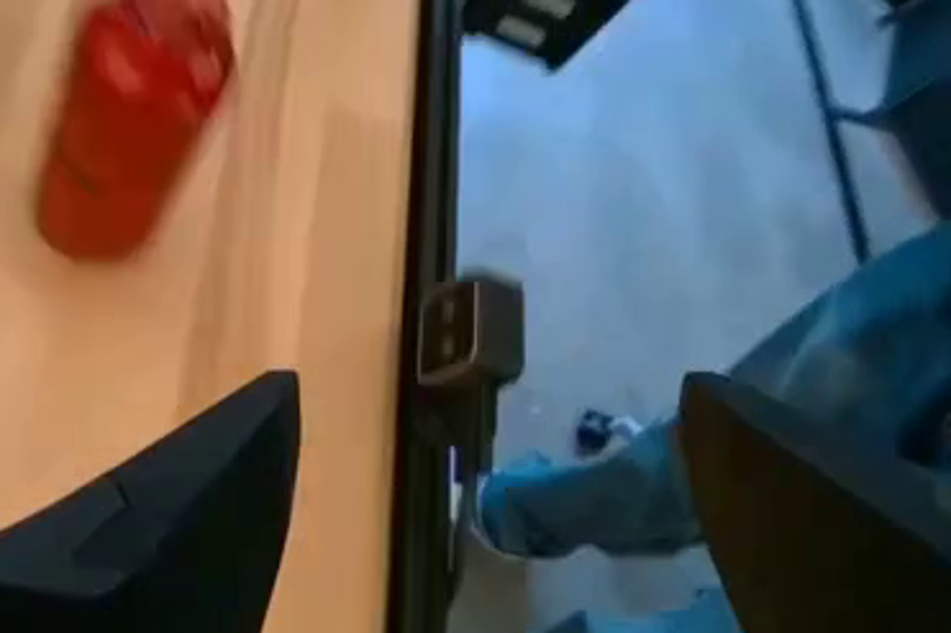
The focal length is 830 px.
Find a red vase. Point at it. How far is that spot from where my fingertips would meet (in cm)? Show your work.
Where the fingertips would meet: at (486, 404), depth ≈ 11.0 cm
Red vase: at (132, 108), depth ≈ 25.9 cm
Forward = object depth − fingertip depth = 25.9 − 11.0 = 14.9 cm
Right of the fingertips ≈ -9.7 cm
Down from the fingertips ≈ -6.6 cm
Distance = √(forward² + right² + down²) = √(14.9² + (-9.7)² + (-6.6)²) = 19.0 cm
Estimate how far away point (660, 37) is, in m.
2.221
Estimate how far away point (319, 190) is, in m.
0.417
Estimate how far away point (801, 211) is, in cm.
220.3
